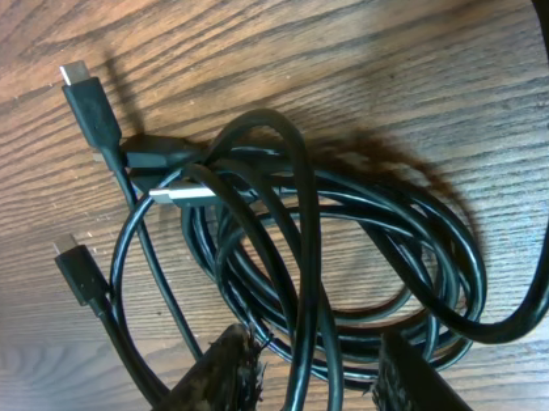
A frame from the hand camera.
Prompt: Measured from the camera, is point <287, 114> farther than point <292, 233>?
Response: Yes

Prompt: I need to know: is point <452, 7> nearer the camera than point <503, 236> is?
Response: Yes

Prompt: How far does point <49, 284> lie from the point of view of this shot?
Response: About 28 centimeters

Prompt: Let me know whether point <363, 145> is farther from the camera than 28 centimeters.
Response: No

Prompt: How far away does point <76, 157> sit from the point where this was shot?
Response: About 21 centimeters

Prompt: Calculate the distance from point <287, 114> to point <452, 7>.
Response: About 6 centimeters

